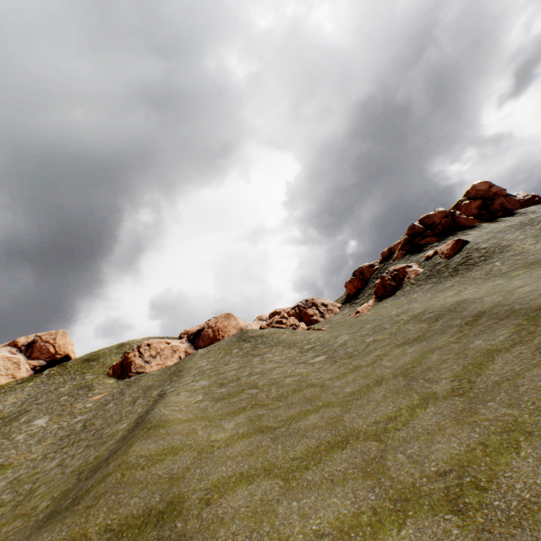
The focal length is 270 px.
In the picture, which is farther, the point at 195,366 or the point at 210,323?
the point at 210,323

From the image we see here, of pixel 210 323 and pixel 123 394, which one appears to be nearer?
pixel 123 394

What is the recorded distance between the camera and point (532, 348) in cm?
877

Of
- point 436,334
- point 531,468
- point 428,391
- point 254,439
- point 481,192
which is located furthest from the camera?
point 481,192

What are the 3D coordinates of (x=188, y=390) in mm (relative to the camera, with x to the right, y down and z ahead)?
(-6418, 9410, 21281)

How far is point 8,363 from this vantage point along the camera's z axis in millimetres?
58656

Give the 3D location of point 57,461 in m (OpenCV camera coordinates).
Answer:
(-15.66, 13.98, 19.84)

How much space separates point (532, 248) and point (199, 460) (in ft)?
86.8

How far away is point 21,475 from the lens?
19.4 metres

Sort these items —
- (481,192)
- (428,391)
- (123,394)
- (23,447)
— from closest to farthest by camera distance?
1. (428,391)
2. (23,447)
3. (123,394)
4. (481,192)

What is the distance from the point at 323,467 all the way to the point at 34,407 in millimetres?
47660

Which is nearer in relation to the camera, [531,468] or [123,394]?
[531,468]

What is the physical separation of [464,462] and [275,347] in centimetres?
2297

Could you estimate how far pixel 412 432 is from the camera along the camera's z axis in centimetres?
795

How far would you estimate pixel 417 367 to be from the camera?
11.8 metres

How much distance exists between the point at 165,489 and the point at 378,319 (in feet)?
70.1

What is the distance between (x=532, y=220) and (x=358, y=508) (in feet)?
106

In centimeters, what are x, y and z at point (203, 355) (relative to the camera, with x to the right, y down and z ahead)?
(-915, 1156, 3681)

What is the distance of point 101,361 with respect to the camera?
58.0m

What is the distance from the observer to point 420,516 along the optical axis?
539cm

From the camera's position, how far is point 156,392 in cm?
2602

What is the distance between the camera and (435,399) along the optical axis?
29.8 feet

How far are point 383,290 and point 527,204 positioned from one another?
27102 mm
